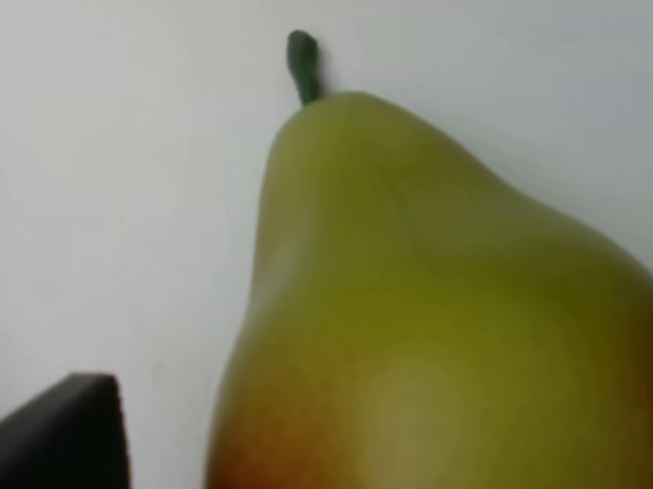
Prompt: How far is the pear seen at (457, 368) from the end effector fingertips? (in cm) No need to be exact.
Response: 3

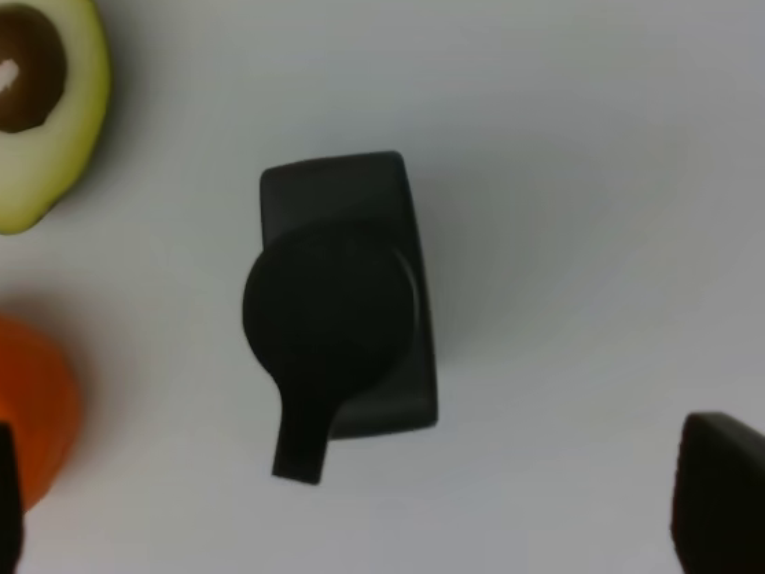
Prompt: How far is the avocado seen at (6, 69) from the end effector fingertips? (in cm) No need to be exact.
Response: 19

